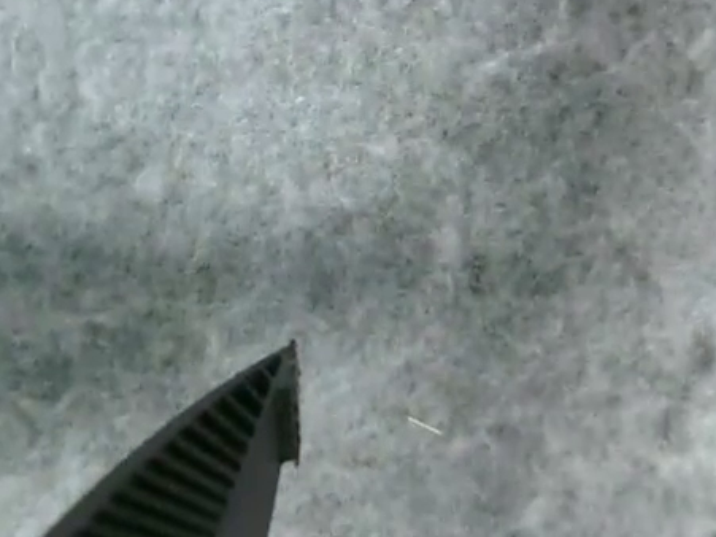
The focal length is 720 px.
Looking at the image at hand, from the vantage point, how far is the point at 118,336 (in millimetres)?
148

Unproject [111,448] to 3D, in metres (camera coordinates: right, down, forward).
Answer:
(-0.050, 0.037, 0.145)

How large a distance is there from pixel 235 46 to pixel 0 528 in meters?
0.111

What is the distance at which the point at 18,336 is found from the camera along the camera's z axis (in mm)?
144

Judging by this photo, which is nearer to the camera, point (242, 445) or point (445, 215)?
point (242, 445)

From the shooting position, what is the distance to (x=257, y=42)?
0.162m

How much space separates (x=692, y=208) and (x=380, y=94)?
84mm

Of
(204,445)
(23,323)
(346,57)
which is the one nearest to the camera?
(204,445)

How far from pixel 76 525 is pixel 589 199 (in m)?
0.136

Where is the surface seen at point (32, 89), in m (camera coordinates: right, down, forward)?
(-0.068, -0.038, 0.149)

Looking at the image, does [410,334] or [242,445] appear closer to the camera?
[242,445]

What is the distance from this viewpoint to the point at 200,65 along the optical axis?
0.158 meters

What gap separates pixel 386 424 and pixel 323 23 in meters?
0.093

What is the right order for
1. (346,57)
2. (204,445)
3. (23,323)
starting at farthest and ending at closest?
(346,57), (23,323), (204,445)

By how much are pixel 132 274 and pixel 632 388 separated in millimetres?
118

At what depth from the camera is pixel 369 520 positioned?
155mm

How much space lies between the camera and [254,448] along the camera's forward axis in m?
0.107

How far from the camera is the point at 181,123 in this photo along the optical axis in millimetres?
156

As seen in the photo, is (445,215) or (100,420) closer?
(100,420)

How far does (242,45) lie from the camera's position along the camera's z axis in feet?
0.527

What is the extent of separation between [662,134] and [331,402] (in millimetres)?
107

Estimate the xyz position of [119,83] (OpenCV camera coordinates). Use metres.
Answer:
(-0.051, -0.040, 0.154)

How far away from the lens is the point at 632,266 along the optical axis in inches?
6.93
